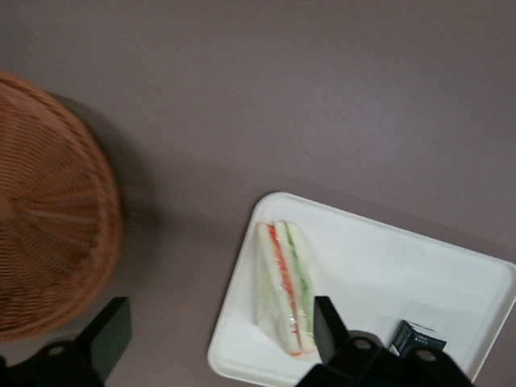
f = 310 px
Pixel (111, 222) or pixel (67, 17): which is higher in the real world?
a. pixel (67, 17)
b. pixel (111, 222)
b
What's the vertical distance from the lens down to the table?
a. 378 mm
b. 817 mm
a
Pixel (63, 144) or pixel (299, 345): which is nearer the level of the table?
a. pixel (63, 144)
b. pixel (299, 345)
a
